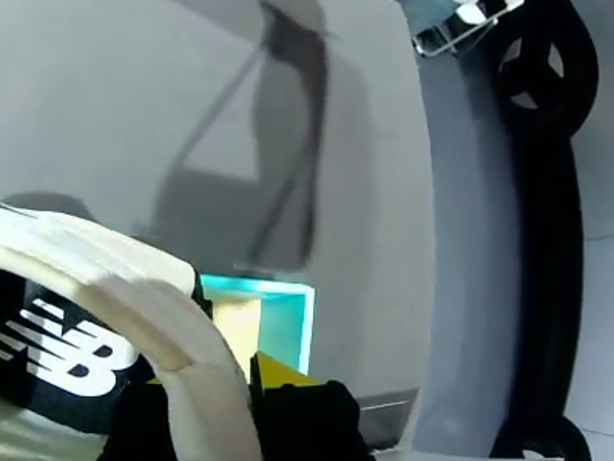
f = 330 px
Guess how far the surface at [99, 144] is from the lens. Give it in meters. A rough figure will do. Answer in JSON.
Answer: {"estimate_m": 0.3}
quick check: the surface at [104, 73] or the surface at [477, 151] closer to cam? Answer in JSON.
Answer: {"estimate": "surface at [104, 73]"}
What is the distance between the camera and the surface at [488, 312] in meters? A rough figure will do. Answer in JSON.
Answer: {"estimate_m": 1.6}
In this picture, how far from the camera is the surface at [519, 193] in meters? A rough figure will do. Answer in JSON.
Answer: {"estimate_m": 1.9}
Report the point-to-point distance between the surface at [477, 151] and the surface at [492, 133]. Give it in meters. A rough figure will do. Answer in JSON.
Answer: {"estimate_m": 0.3}
I'm wondering how far the surface at [488, 312] is from the surface at [509, 262]. Give it in meters. A rough figure will do. Answer in JSON.
Answer: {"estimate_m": 0.4}
How far is the surface at [519, 193] away from the surface at [104, 73] in meters? A rough figure will do. Answer in JSON.
Answer: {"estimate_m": 2.3}
From where this photo was taken, how far away is the surface at [509, 262] in meters? A rough figure will do. Answer in JSON.
Answer: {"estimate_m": 1.7}
